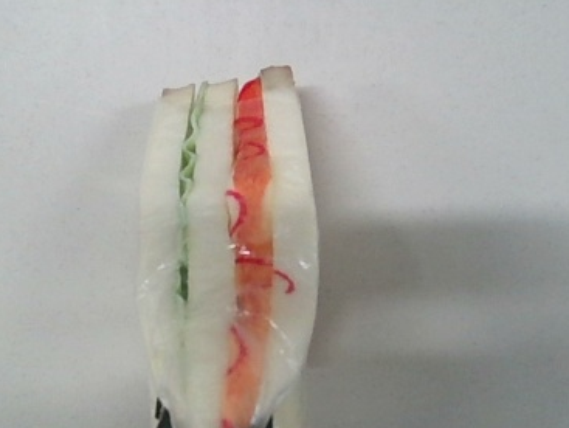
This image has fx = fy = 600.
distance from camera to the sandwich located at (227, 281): 6.0in.
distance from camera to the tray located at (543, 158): 9.3in.
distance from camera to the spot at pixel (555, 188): 9.4in.
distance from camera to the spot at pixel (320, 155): 9.3in.
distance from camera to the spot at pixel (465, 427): 10.0in.
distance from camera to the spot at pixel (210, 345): 5.6in.
